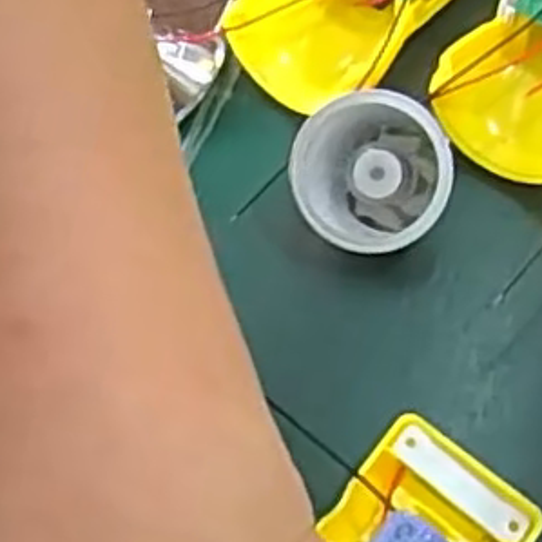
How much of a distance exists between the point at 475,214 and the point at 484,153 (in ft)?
0.062

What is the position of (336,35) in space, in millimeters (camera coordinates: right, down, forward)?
(21, -76, 349)

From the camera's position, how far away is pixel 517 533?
263 mm

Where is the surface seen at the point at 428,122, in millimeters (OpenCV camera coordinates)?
(43, -41, 295)

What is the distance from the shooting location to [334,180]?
31.1cm

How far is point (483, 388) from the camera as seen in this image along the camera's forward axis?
30.3cm

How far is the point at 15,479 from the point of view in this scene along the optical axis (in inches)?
6.64

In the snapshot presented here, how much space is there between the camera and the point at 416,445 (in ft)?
0.879

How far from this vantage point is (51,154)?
191mm

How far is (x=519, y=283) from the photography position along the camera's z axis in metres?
0.311

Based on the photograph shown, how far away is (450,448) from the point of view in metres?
0.268

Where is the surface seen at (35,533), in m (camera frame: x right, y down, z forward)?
(-0.035, 0.039, 0.166)

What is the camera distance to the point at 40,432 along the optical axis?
0.554 feet
